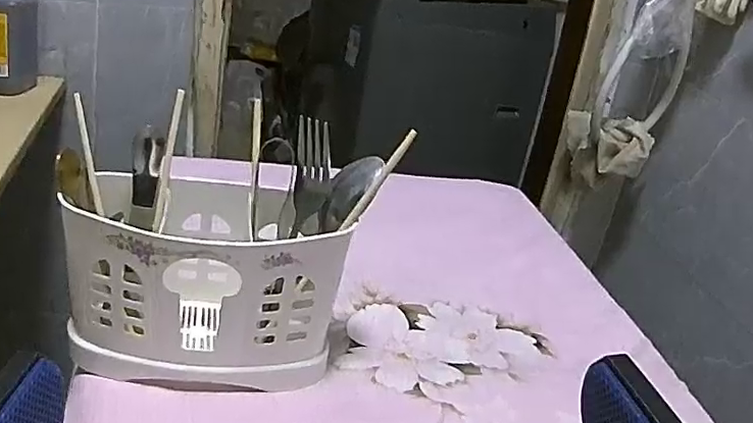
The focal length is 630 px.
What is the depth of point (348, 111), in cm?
149.5
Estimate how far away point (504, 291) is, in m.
0.574
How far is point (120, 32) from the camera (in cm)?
90.9
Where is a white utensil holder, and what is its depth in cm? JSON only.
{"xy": [194, 304], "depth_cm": 37.6}
